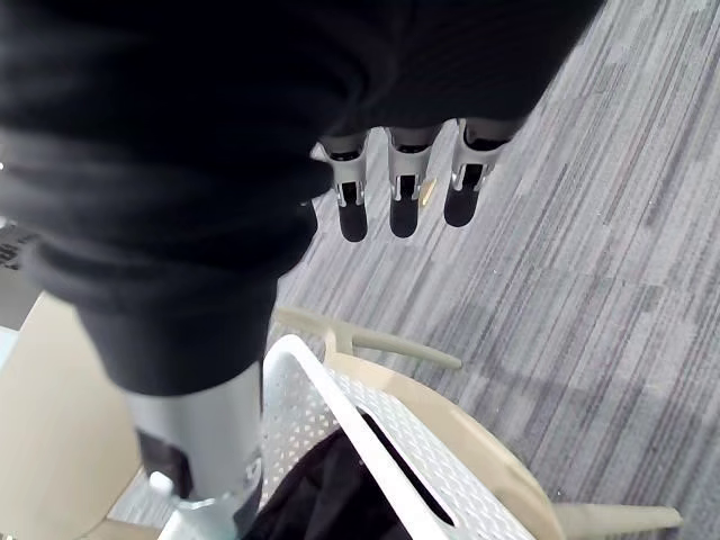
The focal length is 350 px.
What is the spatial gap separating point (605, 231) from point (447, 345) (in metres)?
0.301

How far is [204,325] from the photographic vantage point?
6.3 centimetres

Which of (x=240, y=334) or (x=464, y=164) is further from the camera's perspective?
(x=464, y=164)

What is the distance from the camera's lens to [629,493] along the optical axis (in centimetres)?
39.6

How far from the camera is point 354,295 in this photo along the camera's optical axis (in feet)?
2.941

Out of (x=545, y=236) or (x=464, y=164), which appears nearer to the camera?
(x=464, y=164)

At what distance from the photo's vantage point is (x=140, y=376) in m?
0.067

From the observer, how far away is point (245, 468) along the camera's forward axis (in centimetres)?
9.1

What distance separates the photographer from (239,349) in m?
0.071

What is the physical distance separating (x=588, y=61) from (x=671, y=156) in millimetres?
313

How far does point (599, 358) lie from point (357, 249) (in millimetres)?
602

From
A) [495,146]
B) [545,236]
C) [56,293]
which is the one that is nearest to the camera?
[56,293]

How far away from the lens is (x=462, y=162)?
143mm

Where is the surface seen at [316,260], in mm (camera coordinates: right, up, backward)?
(-79, 78, -1061)

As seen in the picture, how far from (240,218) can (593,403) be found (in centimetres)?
54.8

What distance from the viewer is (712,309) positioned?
16.24 inches

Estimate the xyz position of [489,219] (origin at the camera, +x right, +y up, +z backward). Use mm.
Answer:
(290, 131, -703)

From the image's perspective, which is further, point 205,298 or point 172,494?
point 172,494

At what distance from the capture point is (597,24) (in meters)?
0.715

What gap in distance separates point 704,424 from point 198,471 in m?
0.527

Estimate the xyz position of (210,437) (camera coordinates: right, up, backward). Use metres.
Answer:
(-0.029, -0.033, -0.079)

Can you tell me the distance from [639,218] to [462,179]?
1.688 feet

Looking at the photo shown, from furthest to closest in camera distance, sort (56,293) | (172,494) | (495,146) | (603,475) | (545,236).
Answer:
(545,236) → (603,475) → (495,146) → (172,494) → (56,293)
